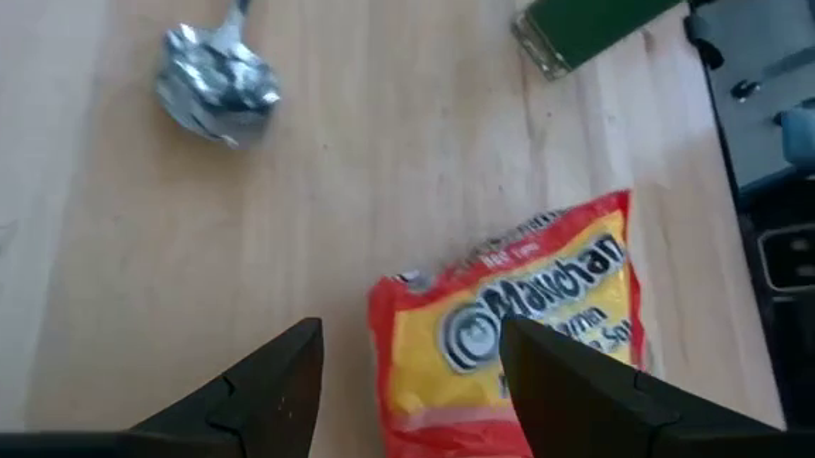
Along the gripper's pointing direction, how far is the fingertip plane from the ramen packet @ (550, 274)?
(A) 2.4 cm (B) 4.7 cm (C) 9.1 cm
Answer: B
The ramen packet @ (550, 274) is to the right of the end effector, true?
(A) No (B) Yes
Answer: B
